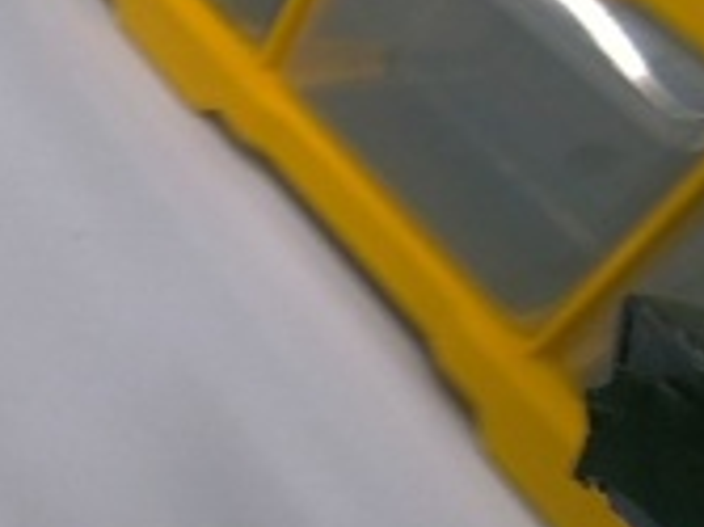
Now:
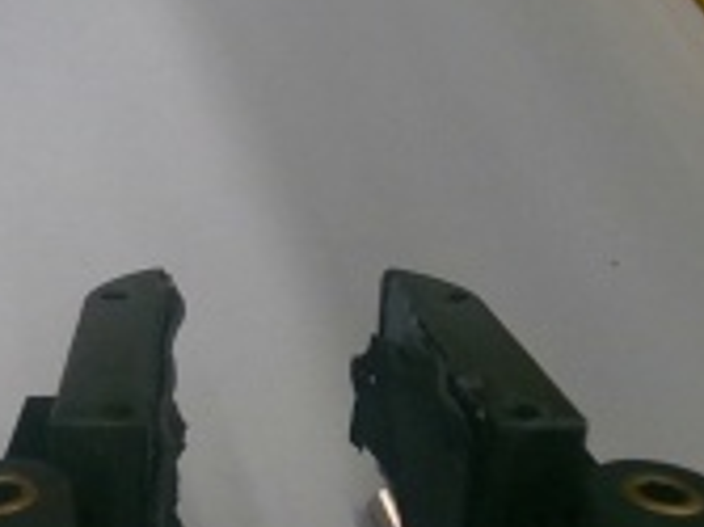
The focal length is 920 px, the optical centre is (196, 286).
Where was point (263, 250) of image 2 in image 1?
out of view
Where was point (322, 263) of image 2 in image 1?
out of view
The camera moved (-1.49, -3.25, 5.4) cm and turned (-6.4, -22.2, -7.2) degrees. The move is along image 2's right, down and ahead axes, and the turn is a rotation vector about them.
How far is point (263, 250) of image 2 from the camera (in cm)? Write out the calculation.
Match in image 1: out of view, so can't triangulate
Depth ≈ 16.7 cm
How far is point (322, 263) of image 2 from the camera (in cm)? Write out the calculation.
Match in image 1: out of view, so can't triangulate
Depth ≈ 16.8 cm
